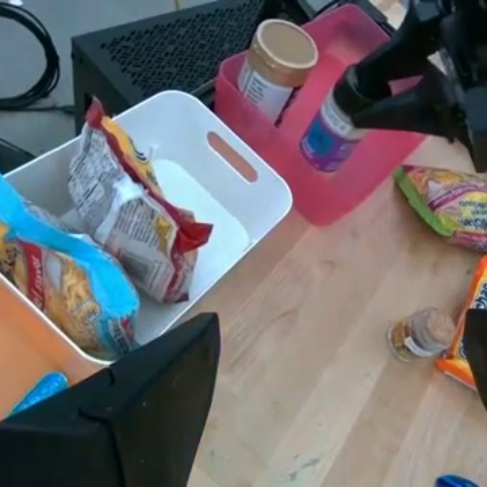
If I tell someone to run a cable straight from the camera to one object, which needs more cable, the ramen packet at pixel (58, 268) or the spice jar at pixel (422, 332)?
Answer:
the spice jar
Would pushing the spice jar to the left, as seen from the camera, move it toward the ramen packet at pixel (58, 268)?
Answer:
yes
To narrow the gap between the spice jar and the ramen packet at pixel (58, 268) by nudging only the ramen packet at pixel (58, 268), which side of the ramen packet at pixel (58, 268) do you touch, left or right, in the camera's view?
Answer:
left
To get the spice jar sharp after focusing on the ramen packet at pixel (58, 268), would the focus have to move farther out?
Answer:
yes
